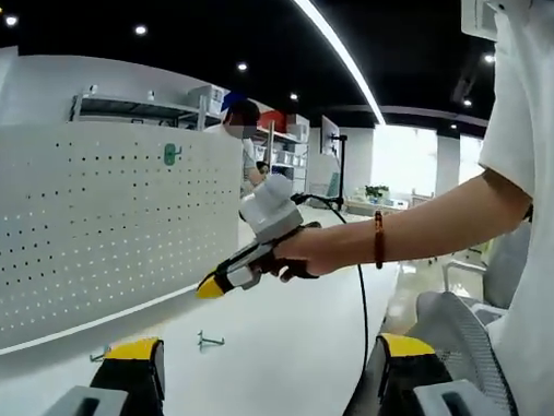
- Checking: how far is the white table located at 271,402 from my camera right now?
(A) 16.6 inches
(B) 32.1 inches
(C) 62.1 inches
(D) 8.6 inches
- D
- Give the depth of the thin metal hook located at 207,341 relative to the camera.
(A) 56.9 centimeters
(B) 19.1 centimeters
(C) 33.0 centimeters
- C
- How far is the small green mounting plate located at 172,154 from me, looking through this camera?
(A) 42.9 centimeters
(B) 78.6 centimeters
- A
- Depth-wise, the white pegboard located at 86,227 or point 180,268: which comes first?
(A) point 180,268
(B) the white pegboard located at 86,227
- B
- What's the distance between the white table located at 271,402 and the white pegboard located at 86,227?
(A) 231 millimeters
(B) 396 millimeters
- B
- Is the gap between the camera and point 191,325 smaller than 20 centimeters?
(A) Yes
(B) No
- B
